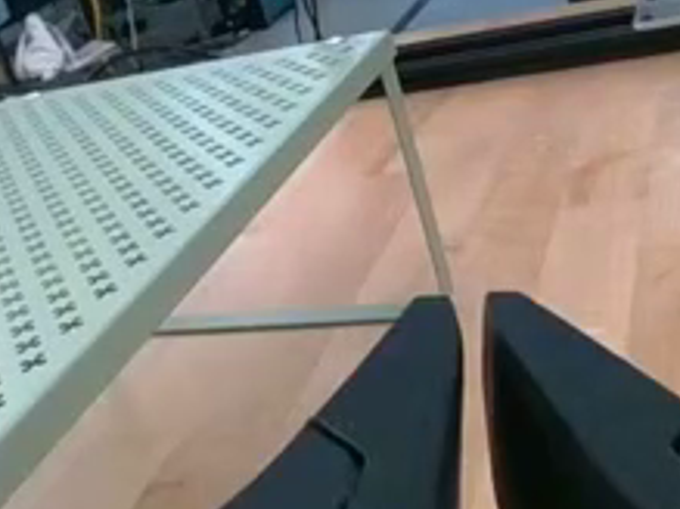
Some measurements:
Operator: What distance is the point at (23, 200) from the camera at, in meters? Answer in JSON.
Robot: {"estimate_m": 0.365}
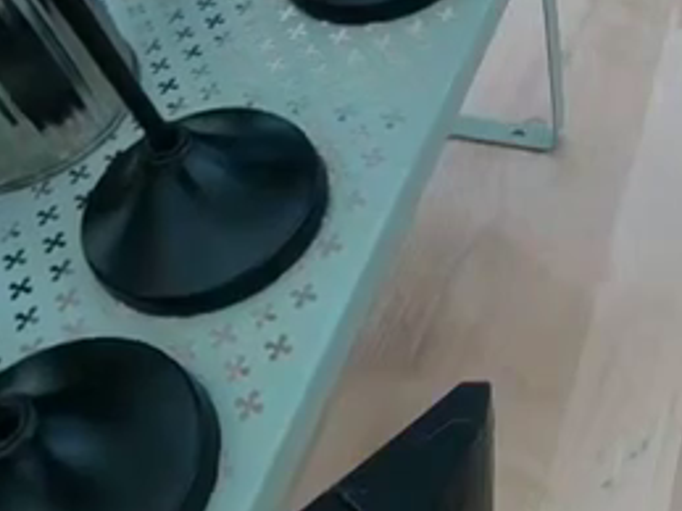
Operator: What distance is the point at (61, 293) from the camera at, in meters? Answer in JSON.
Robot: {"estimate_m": 0.248}
